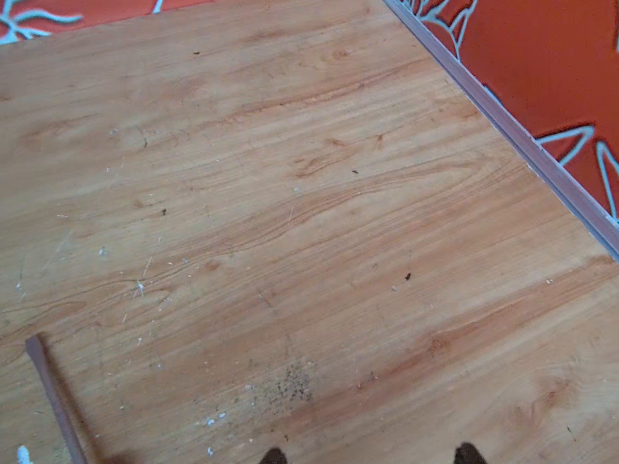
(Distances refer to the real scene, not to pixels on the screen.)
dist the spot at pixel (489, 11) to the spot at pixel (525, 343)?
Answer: 34.2 cm.
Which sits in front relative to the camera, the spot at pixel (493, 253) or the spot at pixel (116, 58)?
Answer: The spot at pixel (493, 253).
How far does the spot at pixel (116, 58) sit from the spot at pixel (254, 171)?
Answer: 21.8 cm.
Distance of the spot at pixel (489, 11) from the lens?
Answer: 38.2 cm.
